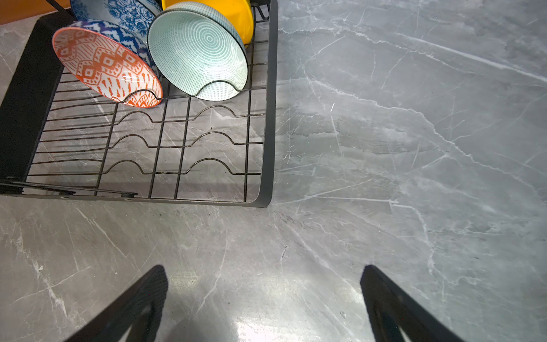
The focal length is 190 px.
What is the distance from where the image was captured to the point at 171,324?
0.228 metres

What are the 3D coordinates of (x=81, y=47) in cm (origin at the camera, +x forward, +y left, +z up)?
(25.0, 24.3, 14.4)

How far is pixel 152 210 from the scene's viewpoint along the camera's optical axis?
0.270 m

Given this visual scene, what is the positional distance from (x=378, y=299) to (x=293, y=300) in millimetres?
151

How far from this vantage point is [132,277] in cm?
25.3

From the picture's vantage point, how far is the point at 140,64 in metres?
0.291

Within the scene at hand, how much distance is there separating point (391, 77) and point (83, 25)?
0.359m

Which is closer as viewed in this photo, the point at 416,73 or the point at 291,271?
the point at 291,271

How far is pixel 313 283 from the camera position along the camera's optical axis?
208 mm

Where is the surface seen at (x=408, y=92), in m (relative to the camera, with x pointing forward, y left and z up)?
(0.234, -0.173, 0.084)

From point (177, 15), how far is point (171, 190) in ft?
0.641

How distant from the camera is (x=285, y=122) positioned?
258 millimetres

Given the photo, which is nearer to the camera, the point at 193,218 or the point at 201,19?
the point at 201,19

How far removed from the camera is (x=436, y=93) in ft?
0.746

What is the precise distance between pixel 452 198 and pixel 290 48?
0.872 ft

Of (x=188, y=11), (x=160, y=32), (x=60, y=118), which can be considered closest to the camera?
(x=188, y=11)

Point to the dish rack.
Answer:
[271,118]

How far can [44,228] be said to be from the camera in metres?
0.303
